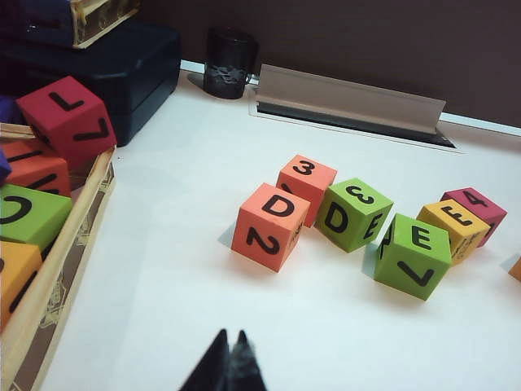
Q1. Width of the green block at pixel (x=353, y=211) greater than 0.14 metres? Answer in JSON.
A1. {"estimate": false}

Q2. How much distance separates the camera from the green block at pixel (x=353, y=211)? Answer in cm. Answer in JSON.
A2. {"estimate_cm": 35.8}

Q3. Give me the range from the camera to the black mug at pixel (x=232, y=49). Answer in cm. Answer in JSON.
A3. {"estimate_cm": 60.6}

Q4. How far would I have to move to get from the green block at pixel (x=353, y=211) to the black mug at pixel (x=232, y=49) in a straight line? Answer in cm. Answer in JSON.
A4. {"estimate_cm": 38.3}

